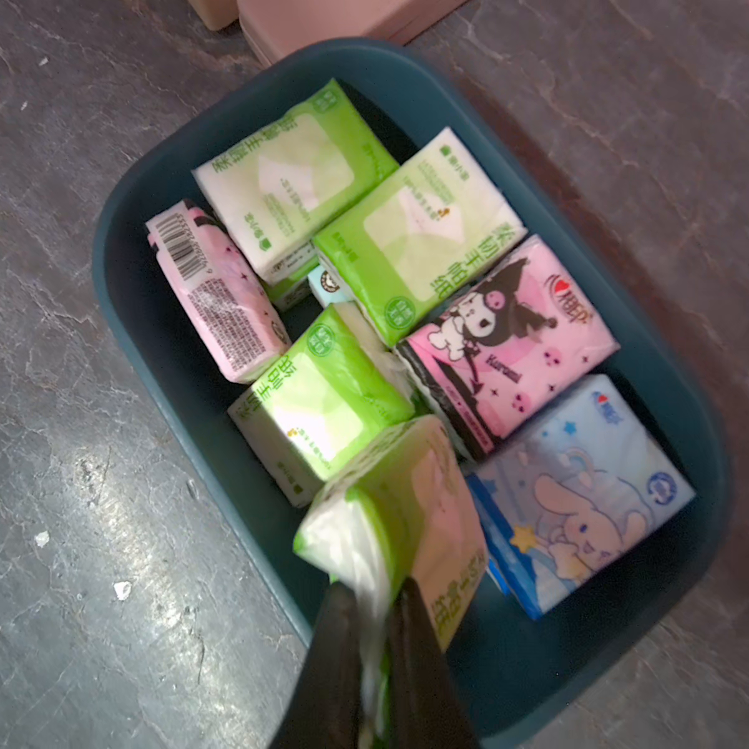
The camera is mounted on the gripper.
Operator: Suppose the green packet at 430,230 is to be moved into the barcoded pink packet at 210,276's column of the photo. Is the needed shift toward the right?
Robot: No
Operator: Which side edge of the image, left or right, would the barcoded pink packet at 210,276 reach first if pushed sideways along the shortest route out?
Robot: Left
